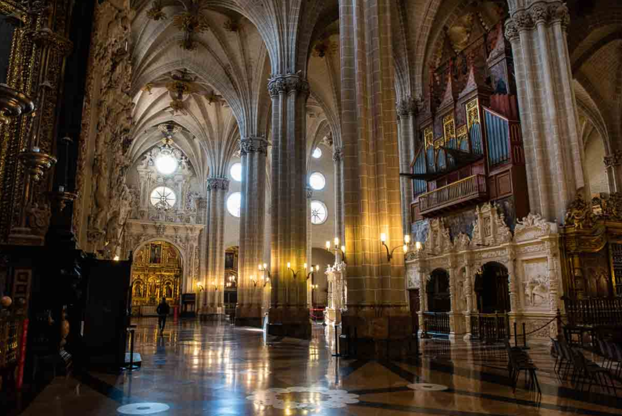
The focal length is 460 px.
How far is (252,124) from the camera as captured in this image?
2949 centimetres

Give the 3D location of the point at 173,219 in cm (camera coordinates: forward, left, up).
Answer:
(4280, 1267, -107)

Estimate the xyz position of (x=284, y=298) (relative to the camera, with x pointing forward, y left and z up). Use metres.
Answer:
(19.44, 1.12, -3.79)

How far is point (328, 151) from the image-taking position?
45.5 meters

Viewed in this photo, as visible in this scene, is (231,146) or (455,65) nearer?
(455,65)

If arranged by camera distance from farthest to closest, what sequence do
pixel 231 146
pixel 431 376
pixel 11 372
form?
pixel 231 146, pixel 431 376, pixel 11 372

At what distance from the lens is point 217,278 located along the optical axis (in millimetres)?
37506

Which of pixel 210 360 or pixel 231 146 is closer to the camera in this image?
pixel 210 360

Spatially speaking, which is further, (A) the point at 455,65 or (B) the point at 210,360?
(A) the point at 455,65

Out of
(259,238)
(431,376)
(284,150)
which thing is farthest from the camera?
(259,238)

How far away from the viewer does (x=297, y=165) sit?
67.2 ft

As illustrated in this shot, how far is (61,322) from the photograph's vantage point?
8.00 m

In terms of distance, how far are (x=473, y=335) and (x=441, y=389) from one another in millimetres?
11277

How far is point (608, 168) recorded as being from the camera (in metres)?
27.4

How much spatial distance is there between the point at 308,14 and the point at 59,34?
45.9ft

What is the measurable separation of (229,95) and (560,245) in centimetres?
2225

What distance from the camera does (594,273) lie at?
45.8 feet

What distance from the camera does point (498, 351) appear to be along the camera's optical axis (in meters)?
12.2

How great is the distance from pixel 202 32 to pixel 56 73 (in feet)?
65.2

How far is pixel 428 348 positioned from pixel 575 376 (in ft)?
17.2

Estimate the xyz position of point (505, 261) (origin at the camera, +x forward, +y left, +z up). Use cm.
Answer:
(1597, -671, -185)

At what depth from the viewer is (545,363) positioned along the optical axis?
9866 mm

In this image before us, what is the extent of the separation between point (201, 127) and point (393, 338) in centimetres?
3171
